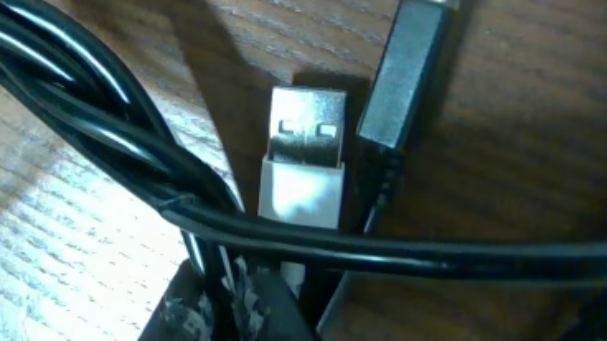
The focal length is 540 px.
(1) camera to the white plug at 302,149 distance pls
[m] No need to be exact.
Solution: 0.09 m
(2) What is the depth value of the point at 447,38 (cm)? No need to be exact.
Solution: 9 cm
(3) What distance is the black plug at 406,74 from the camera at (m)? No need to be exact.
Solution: 0.08 m
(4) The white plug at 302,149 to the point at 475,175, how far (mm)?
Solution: 28 mm
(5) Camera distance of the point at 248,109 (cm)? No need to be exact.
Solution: 9 cm
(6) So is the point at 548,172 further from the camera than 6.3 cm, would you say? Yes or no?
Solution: yes
